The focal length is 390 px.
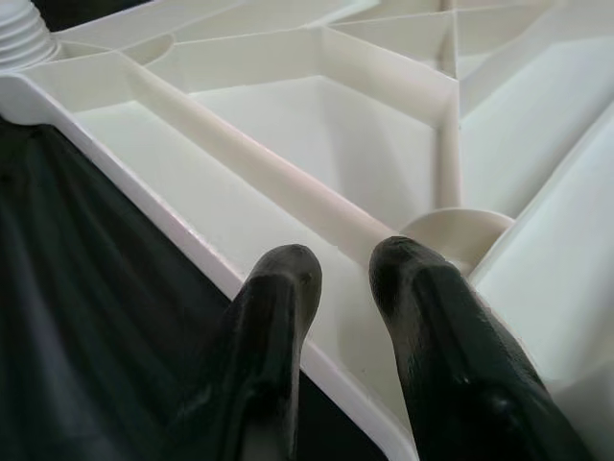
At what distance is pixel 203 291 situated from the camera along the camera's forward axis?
0.465ft

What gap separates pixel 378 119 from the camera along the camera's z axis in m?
0.20

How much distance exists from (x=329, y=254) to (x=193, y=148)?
0.10 m

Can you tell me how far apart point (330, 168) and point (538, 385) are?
0.441 ft

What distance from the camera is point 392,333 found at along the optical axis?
85 mm

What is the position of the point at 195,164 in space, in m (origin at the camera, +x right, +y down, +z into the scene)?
(-0.054, -0.031, 0.185)

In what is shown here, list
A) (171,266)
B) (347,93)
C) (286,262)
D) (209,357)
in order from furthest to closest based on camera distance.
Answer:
(347,93) > (171,266) > (286,262) > (209,357)

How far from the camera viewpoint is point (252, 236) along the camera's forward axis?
15.1cm

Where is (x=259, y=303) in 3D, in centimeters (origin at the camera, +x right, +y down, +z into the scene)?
(-0.9, 1.3, 6.8)

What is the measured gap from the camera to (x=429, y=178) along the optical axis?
17.6 centimetres

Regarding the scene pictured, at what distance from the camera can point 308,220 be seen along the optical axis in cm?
15.4

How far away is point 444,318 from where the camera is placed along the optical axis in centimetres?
6.3

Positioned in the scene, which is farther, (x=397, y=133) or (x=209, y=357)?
(x=397, y=133)

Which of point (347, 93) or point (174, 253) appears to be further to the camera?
point (347, 93)

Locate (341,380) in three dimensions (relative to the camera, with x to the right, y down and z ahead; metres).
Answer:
(0.008, 0.036, 0.093)

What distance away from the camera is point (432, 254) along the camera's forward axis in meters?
0.09

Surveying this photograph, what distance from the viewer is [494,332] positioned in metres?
0.06

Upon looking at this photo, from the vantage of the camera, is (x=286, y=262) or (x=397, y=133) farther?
(x=397, y=133)

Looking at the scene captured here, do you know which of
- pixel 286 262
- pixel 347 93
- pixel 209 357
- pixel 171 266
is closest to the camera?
pixel 209 357

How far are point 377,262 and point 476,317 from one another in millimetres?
33

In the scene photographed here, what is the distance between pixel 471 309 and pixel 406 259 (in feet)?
0.07

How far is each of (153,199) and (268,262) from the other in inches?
3.43

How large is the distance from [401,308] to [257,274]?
30 millimetres
